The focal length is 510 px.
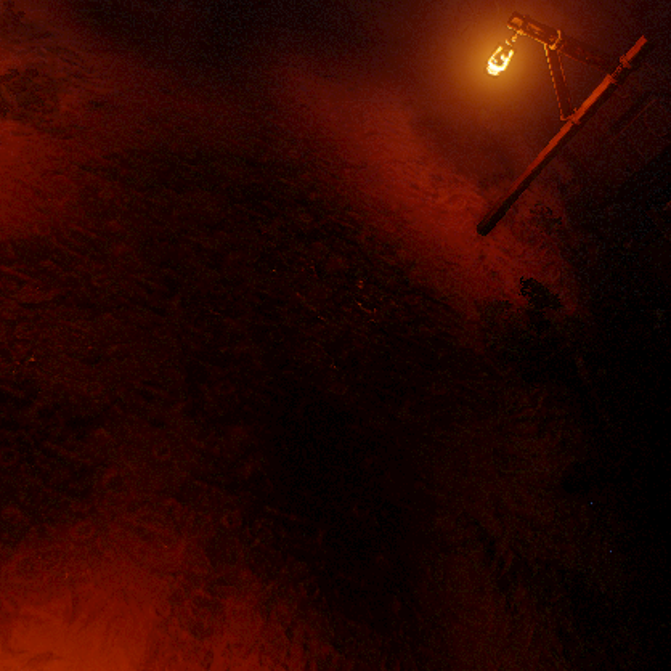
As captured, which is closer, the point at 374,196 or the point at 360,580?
the point at 360,580

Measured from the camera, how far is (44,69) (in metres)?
7.23

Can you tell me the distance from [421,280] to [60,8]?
7.53 m

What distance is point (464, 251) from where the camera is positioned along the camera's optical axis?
336 inches

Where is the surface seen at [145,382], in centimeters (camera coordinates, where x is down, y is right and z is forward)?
(51, -208, 542)

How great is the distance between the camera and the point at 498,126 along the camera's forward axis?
11.0 metres

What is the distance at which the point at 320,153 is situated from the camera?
8.53 meters

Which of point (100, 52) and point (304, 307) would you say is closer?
point (304, 307)

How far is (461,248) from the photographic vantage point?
28.1ft

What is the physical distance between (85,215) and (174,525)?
3.95 meters

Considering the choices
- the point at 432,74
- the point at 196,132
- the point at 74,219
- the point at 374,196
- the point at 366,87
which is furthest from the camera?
the point at 432,74

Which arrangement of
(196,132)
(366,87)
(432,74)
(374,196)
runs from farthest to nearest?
(432,74) → (366,87) → (374,196) → (196,132)

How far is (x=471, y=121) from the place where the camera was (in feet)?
35.6

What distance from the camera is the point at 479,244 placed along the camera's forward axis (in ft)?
28.6

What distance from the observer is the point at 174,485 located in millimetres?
5019

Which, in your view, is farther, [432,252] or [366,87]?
[366,87]

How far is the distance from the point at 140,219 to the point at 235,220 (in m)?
1.29

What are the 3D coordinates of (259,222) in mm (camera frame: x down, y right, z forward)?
(-1635, -1117, 7245)

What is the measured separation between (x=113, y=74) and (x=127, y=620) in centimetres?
760

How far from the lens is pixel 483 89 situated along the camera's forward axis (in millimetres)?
11813

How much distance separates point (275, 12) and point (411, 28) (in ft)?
11.7

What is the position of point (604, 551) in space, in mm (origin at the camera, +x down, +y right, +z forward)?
(2551, 3157, 6517)

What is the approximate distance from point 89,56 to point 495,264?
7348 mm
